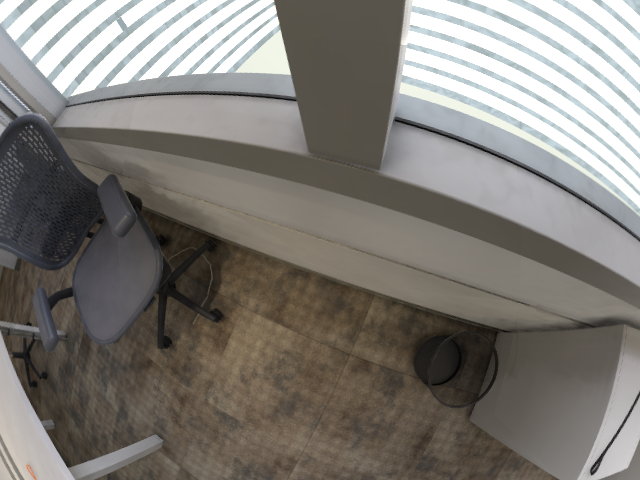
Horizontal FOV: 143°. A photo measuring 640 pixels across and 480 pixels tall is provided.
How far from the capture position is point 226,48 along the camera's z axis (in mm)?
30444

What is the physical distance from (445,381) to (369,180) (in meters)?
1.005

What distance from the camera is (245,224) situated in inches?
28.38

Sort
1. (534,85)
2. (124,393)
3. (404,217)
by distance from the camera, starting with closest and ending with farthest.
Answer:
(404,217) < (124,393) < (534,85)

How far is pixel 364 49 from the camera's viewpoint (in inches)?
5.07

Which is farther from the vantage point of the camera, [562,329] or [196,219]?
[196,219]

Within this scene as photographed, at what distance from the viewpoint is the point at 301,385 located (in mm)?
942

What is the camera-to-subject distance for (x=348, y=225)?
1.511ft

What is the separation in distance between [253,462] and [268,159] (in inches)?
49.23

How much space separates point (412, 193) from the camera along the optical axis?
0.850 feet

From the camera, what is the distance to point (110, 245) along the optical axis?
707mm

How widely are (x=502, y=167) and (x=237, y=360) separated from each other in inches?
44.42

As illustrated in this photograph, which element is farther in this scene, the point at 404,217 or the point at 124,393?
the point at 124,393

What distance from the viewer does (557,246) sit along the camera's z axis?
0.214 meters

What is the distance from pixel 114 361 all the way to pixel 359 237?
1.530 meters

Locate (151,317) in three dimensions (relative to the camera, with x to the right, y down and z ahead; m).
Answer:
(-0.872, 0.401, 1.089)

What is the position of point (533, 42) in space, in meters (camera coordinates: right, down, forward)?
(23.516, -21.754, 14.991)

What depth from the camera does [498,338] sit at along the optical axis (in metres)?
0.888

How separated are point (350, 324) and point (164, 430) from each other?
1126 mm

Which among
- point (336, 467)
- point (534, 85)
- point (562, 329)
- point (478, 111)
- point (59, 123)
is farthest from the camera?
point (478, 111)

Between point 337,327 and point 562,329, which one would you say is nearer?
point 562,329

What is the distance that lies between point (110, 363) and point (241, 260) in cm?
106.9

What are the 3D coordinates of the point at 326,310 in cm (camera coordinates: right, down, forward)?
(2.7, 29.2, 103.5)
